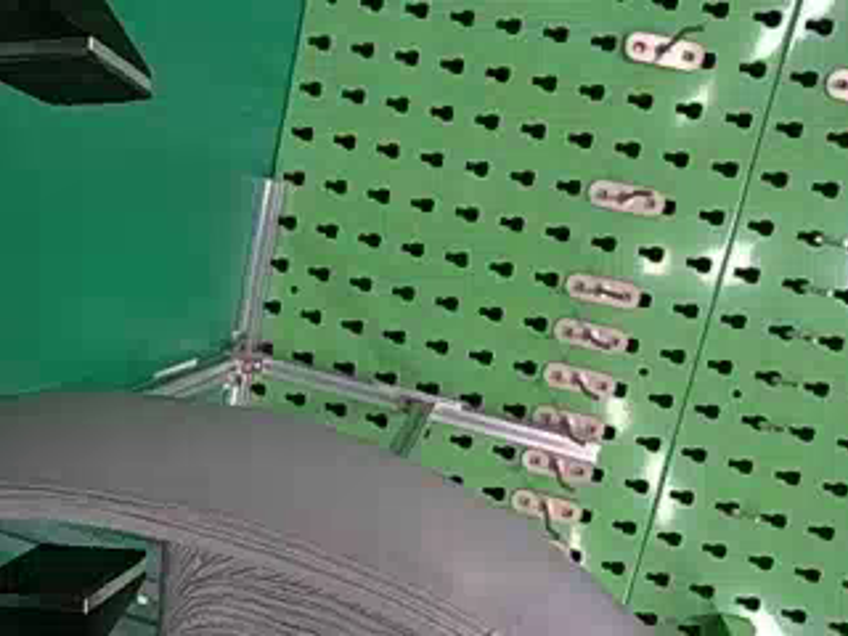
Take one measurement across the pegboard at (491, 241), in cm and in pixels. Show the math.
Physical span ≈ 45.7 cm
Edge pixels: (298, 187), (709, 302)
Span in the image = √((709 - 298)² + (302 - 187)²) = 427 px
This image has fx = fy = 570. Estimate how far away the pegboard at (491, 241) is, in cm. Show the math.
Depth = focal length × physical span / span in the image = 570 × 45.7 / 427 = 61.0 cm
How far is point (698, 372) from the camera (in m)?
0.602
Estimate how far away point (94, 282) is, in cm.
40.5
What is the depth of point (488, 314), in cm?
63.7
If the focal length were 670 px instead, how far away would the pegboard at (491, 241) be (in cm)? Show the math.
Depth = focal length × physical span / span in the image = 670 × 45.7 / 427 = 71.7 cm
